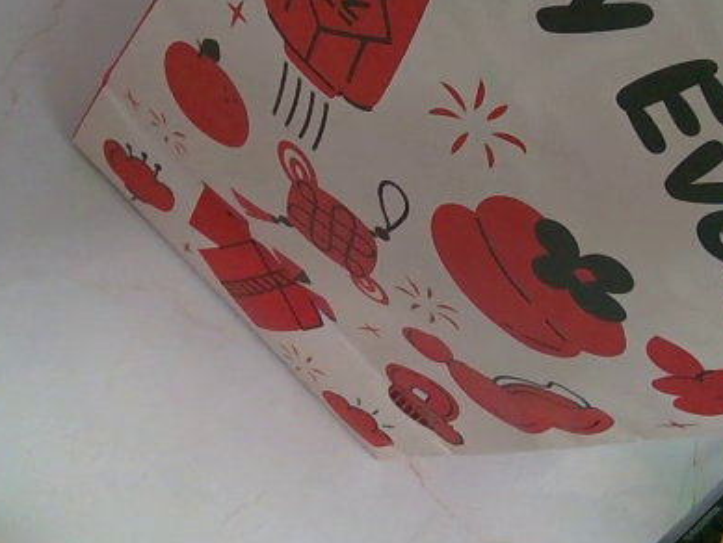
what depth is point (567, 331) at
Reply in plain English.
That's 20.7 cm.

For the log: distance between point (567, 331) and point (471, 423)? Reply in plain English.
8.5 cm

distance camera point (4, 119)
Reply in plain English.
Close to 30.4 cm.

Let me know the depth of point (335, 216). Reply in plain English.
About 23.2 cm.

